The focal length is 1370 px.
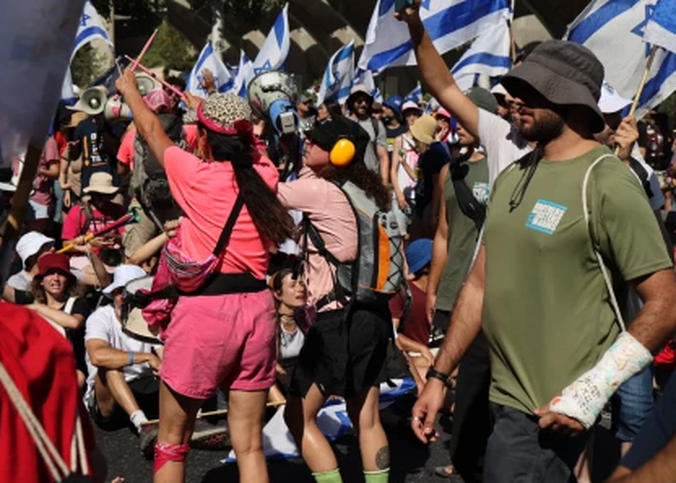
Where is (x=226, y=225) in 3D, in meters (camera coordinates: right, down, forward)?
(-0.42, -0.06, 5.21)

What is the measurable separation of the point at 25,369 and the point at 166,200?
22.3ft

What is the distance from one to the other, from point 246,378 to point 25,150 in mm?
2323

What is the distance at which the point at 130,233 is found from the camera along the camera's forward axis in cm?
979

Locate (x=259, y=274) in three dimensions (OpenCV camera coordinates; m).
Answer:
(-0.31, 0.13, 5.33)

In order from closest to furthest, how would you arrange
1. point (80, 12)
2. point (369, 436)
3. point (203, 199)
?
point (80, 12) < point (203, 199) < point (369, 436)

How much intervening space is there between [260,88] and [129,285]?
6.41 feet

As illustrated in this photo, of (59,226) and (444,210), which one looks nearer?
(444,210)

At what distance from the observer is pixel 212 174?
521 cm

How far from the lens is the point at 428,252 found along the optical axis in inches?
361

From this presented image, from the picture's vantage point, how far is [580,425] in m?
3.74

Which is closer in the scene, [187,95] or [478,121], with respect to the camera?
[478,121]

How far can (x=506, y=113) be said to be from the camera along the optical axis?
610 centimetres

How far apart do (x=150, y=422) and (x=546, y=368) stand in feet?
13.4

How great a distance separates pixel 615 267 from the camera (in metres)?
4.01

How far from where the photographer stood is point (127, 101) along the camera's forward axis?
4.95 metres

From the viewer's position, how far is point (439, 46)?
820cm

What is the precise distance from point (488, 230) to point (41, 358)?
1.95m

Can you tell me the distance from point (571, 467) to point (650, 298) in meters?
0.57

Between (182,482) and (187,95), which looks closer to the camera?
(182,482)

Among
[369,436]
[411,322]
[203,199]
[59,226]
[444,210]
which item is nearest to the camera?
[203,199]

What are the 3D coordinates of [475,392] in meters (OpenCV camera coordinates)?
(0.47, 0.51, 4.68)

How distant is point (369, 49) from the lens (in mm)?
8235
